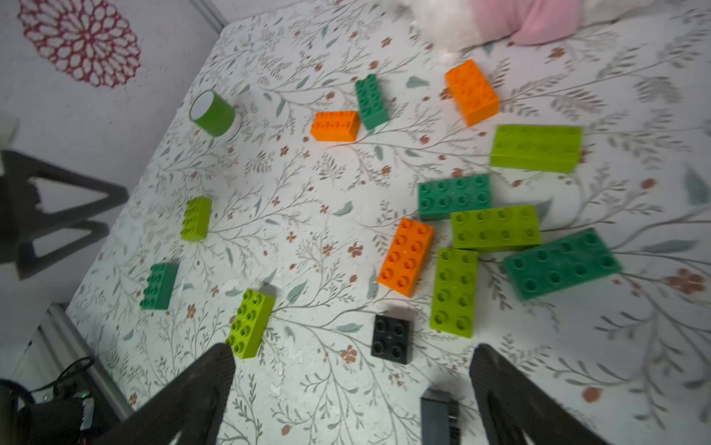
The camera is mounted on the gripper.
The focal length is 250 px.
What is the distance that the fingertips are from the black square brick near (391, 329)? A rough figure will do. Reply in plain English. The black square brick near (391, 329) is 13 centimetres away.
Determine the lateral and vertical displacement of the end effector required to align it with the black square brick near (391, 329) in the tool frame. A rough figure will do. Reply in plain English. To line the gripper up with the black square brick near (391, 329) in its own frame, it should move 3 centimetres to the right and 9 centimetres down.
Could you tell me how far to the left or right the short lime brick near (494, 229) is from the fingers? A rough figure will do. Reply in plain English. 12 centimetres to the right, roughly.
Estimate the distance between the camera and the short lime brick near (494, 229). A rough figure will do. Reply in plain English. That's 21 centimetres.
